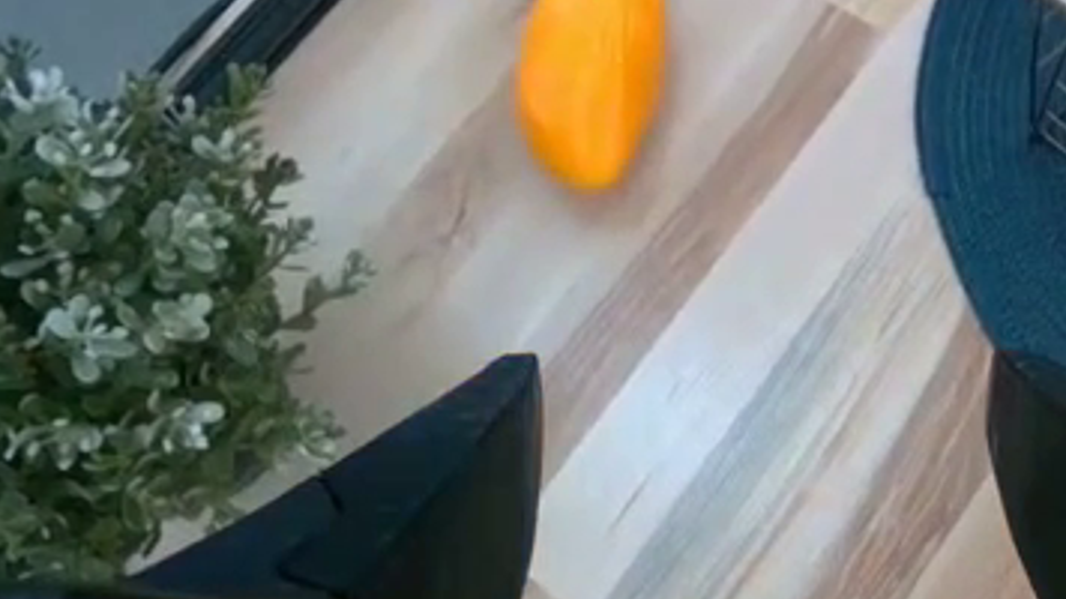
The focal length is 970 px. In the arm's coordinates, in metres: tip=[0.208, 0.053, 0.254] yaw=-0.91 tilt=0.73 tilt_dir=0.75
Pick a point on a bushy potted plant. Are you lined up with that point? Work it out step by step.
Bushy potted plant: at (1, 357)
Where the gripper would land if lowered straight down: (761, 551)
Gap right in the image ≈ -0.177 m
Gap up in the image ≈ 0.033 m
Image right, in the arm's axes = (cos(yaw), sin(yaw)) = (cos(-0.91), sin(-0.91)) = (0.614, -0.790)
Image up, in the arm's axes = (-sin(yaw), cos(yaw)) = (0.790, 0.614)
Move = gap right × image right + gap up × image up = -0.177 × (0.614, -0.790) + 0.033 × (0.790, 0.614) = (-0.083, 0.160) m
Target = tip + move = (0.208, 0.053) + (-0.083, 0.160) = (0.125, 0.213) m
Length of the move = √((-0.083)² + 0.160²) = 0.180 m
Lined up (within 0.02 m)? 0.180 ≥ 0.02, so no
